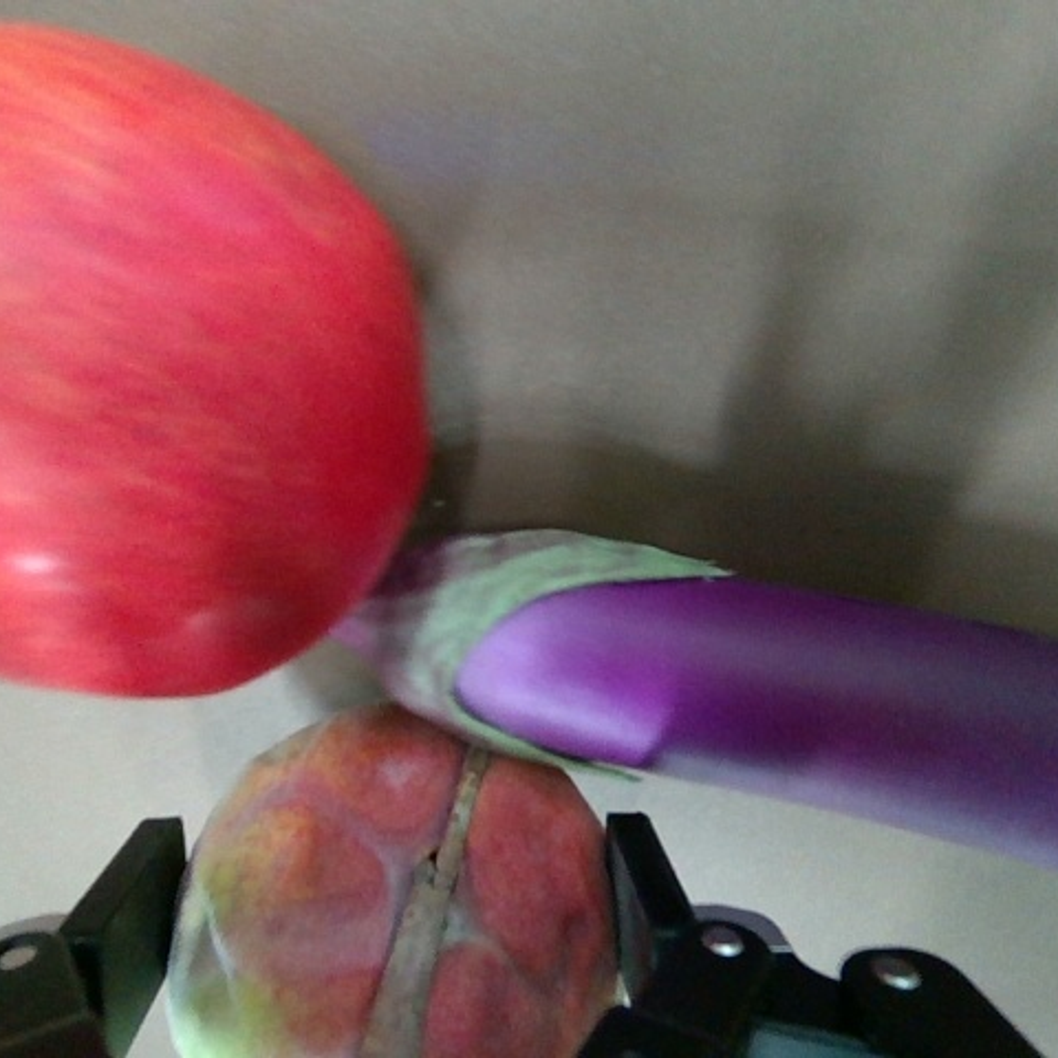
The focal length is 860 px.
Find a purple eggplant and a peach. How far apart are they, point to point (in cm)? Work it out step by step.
Purple eggplant: at (867, 706), depth ≈ 11.8 cm
Peach: at (320, 884), depth ≈ 11.8 cm
Offset across the image ≈ 8.0 cm
Depth offset = 11.8 − 11.8 = 0.0 cm
Straight-line distance = √(offset across the image² + depth offset²) = √(8.0² + 0.0²) = 8.0 cm
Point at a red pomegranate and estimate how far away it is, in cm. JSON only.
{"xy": [76, 355], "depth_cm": 7.2}
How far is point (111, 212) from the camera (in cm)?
7.3
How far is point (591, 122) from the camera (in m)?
0.113
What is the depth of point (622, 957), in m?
0.131
